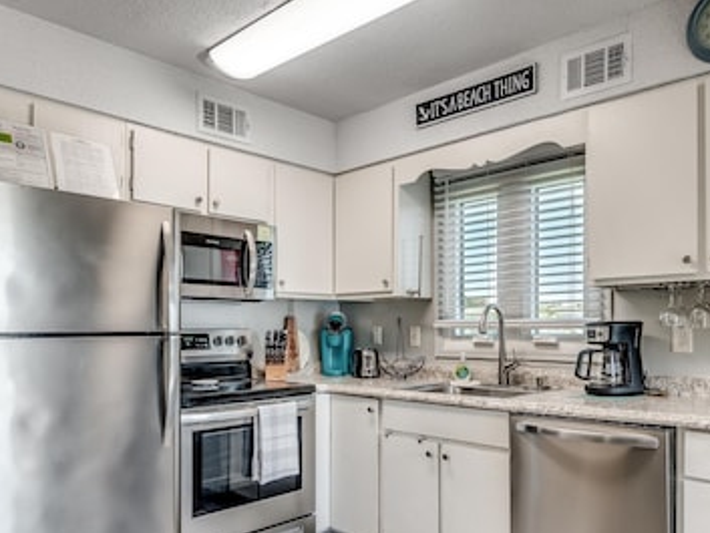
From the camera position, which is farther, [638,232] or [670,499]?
[638,232]

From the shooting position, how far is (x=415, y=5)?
8.32 feet

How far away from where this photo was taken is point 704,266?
223 centimetres

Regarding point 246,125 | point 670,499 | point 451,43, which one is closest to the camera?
point 670,499

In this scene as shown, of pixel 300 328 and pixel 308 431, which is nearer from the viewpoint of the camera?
pixel 308 431

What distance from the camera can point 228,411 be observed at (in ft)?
8.97

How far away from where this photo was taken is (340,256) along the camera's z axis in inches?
152

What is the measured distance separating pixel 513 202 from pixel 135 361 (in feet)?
6.97

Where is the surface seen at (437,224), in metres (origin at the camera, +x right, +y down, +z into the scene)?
(0.53, -0.26, 3.73)

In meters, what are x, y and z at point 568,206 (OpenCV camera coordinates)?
(1.13, -0.31, 3.08)

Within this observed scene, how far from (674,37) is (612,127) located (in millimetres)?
410

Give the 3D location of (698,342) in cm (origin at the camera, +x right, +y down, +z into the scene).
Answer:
(151, 34, 249)

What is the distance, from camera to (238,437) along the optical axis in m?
2.78

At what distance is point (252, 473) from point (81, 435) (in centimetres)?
83

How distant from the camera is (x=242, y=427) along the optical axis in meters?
2.79

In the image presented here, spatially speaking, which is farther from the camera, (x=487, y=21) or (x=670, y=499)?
(x=487, y=21)

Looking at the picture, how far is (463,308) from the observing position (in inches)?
140

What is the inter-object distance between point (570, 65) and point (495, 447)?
69.7 inches

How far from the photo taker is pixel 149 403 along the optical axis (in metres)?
2.44

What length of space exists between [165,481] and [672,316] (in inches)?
88.1

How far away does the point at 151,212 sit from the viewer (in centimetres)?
251

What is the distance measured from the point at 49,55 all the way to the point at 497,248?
7.84 feet

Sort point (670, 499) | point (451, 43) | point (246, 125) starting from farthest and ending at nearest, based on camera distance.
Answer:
point (246, 125) → point (451, 43) → point (670, 499)
